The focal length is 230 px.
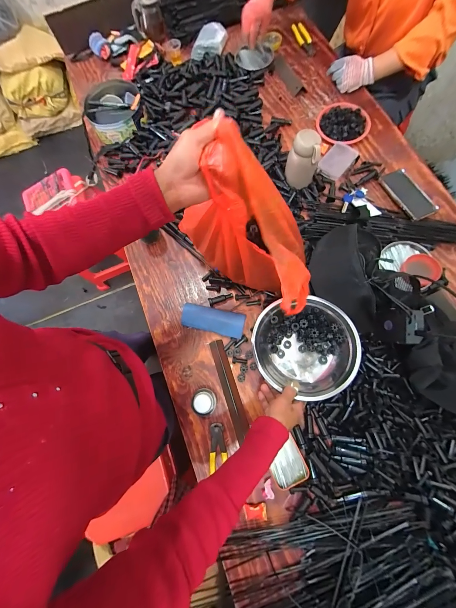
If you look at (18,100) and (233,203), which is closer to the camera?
(233,203)

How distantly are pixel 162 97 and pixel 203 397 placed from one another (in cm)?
98.1

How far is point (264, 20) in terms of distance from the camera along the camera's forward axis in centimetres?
78.0

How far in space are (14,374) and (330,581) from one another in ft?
2.187

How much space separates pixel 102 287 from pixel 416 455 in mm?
1623

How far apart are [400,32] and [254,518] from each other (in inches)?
56.08

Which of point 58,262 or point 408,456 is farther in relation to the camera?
point 408,456

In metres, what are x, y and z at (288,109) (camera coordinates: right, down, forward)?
(0.205, -0.658, 0.792)

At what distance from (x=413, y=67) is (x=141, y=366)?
3.871ft

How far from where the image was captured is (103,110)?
765 millimetres

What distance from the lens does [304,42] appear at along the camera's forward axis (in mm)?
861

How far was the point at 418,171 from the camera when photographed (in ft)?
2.248

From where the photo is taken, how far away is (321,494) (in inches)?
19.68

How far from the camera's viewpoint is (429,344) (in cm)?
46.6

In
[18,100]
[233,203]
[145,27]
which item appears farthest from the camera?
[18,100]

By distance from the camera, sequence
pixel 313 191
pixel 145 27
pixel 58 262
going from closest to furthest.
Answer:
pixel 58 262 < pixel 313 191 < pixel 145 27

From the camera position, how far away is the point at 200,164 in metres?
0.316

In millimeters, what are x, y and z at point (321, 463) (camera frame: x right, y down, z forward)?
(199, 341, 499)

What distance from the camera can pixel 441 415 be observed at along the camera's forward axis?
49.3 cm

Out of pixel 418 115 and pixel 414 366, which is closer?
pixel 414 366

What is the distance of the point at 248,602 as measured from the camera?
1.549ft

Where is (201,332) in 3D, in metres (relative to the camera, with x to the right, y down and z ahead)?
(-0.071, 0.074, 0.616)

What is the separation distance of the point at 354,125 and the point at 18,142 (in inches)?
94.83
